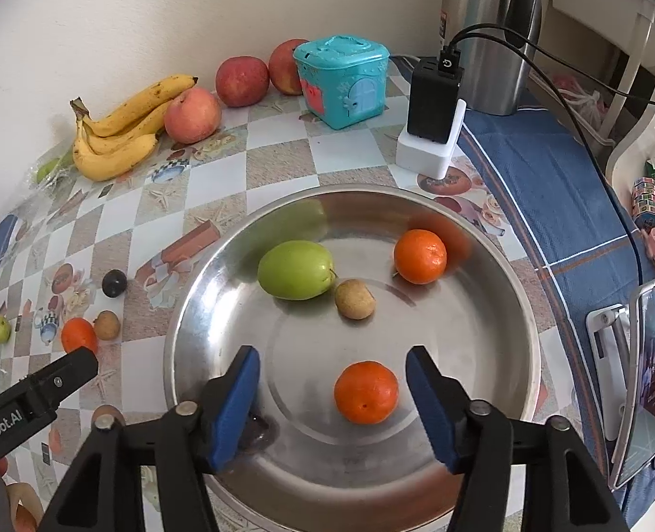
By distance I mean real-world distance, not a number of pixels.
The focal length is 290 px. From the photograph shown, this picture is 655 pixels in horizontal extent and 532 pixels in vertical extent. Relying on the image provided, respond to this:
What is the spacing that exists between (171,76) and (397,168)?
1.068ft

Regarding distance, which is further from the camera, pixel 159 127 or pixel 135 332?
pixel 159 127

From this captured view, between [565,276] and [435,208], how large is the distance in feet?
0.445

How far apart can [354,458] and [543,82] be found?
0.600 metres

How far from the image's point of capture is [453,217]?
186mm

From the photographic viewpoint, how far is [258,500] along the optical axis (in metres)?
0.122

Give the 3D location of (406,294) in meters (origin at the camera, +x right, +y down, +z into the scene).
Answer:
(0.055, 0.019, 0.198)

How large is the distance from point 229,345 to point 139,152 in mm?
284

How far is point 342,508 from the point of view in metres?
0.127

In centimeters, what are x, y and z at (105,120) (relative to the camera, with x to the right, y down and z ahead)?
(-32.1, -21.4, 29.1)

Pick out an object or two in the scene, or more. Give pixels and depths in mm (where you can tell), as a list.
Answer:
- green fruit (296, 270): 179 mm
- phone (650, 377)
- steel bowl (498, 330): 164 mm
- small brown fruit (355, 299): 178 mm
- steel kettle (488, 30)
- charger block (431, 101): 191 mm

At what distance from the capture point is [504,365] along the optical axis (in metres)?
0.152

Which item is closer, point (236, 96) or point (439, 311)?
point (439, 311)

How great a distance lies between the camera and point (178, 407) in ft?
0.237

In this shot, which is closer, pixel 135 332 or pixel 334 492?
pixel 334 492

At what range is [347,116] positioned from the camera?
0.900 ft

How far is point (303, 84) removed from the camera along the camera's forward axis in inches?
10.90

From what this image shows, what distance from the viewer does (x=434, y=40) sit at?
355mm
